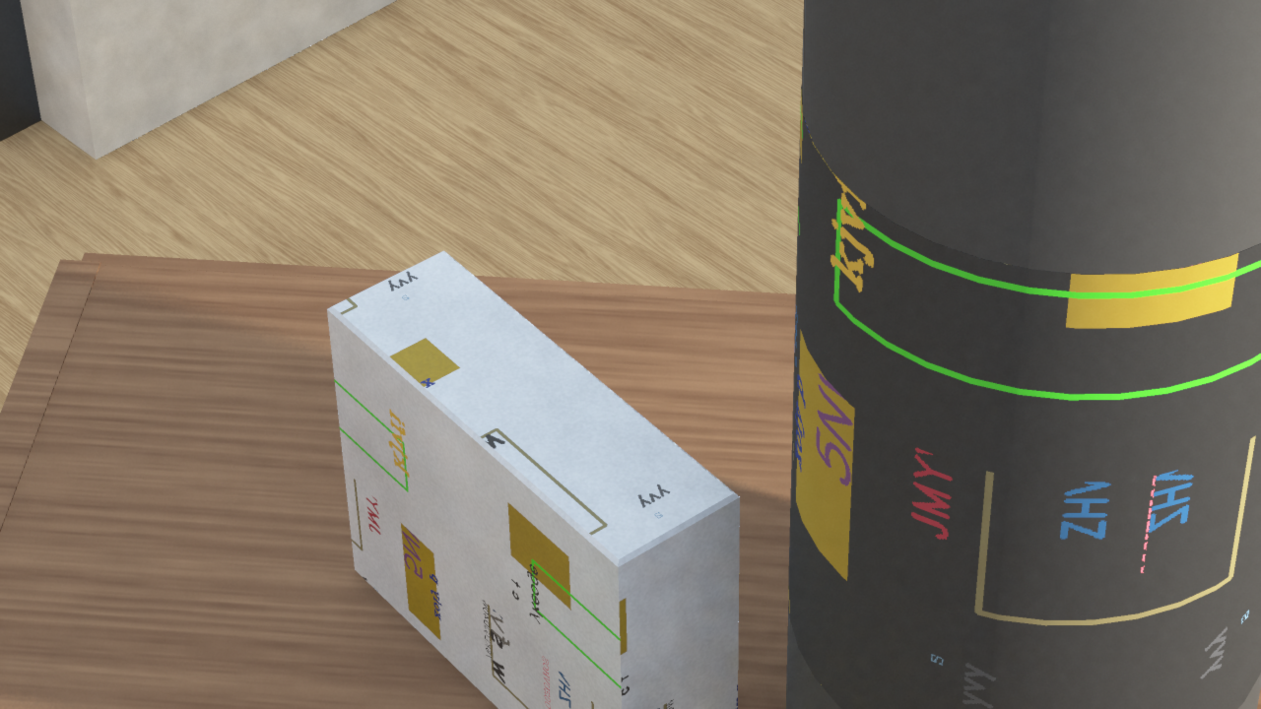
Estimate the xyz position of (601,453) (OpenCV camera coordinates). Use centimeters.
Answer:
(-0.5, 1.8, 55.2)

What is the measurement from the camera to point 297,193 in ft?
9.229

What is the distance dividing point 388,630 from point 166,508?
0.199 feet

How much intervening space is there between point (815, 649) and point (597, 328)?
156 millimetres

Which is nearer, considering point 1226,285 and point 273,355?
point 1226,285

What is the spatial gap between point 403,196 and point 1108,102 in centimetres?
238.9

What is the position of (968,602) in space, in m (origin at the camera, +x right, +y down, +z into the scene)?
(0.056, 0.041, 0.508)

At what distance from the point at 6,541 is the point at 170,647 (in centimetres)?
4.9

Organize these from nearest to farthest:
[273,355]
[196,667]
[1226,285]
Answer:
[1226,285] → [196,667] → [273,355]

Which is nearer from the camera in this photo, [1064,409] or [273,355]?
[1064,409]

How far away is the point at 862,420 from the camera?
1.639 ft

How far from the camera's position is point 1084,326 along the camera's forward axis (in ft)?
1.524

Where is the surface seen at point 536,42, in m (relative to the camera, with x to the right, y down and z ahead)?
(-0.091, -0.303, 2.985)

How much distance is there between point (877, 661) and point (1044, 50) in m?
0.138

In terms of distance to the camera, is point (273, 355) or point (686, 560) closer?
point (686, 560)

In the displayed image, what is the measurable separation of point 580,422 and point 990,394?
104 millimetres

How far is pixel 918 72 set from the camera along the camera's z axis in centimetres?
44.7

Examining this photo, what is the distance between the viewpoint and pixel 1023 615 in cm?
50.7

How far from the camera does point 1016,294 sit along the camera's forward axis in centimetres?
46.3

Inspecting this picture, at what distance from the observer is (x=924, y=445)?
1.611 feet

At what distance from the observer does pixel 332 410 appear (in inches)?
26.33

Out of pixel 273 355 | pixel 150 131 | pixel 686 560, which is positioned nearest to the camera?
pixel 686 560

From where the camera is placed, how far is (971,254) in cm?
46.2
